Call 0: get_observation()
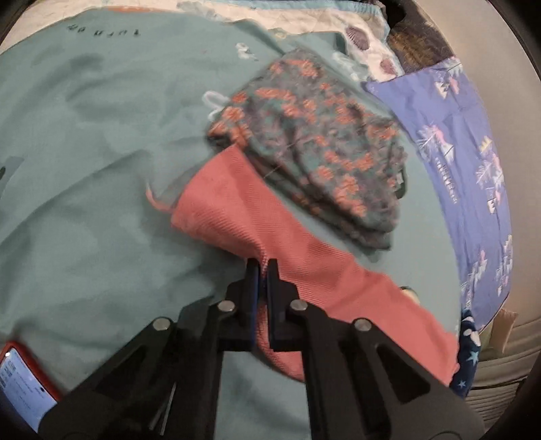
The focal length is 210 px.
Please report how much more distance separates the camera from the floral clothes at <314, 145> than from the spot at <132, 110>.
The gap is 6.4 cm.

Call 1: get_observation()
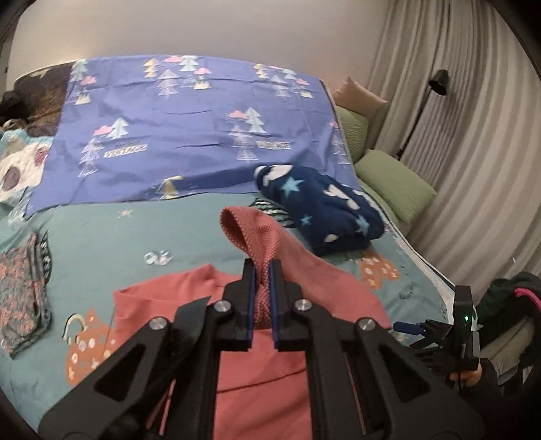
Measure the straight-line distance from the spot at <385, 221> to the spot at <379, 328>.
Straight line: 89.1 cm.

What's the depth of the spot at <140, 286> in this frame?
Around 25.3 cm.

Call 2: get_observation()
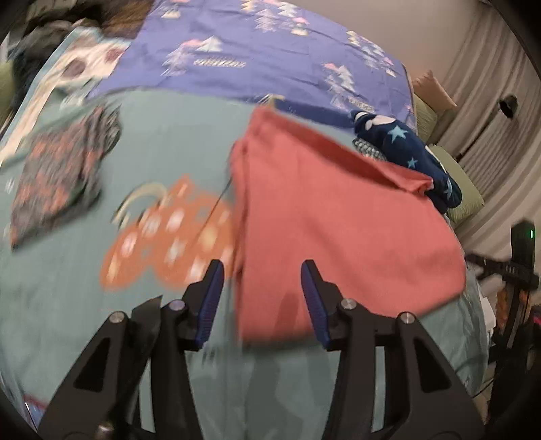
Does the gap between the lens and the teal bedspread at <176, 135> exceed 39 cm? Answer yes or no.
no

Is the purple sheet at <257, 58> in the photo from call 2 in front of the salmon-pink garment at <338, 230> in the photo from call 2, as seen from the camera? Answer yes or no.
no

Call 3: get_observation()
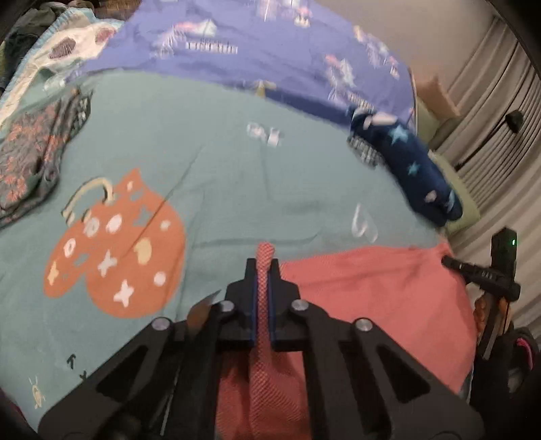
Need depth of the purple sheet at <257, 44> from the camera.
53.2 cm from the camera.

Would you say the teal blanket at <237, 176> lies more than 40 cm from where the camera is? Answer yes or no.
no

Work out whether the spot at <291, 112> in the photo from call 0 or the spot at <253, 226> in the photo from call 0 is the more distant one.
The spot at <291, 112> in the photo from call 0 is further.

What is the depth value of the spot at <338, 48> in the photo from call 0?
37.9 cm from the camera.

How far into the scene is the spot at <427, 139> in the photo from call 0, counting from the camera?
47.9 cm.

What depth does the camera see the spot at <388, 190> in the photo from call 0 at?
It's roughly 19.4 cm from the lens.

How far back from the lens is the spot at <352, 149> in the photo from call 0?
Roughly 20.4 cm from the viewpoint.

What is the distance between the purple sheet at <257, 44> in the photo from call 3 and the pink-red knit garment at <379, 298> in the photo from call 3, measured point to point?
It comes to 76.1 cm.

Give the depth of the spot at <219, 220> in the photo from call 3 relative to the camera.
Maybe 15.2 cm.

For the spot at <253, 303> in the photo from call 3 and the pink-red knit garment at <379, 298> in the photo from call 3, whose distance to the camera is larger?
The pink-red knit garment at <379, 298> in the photo from call 3 sits farther back.

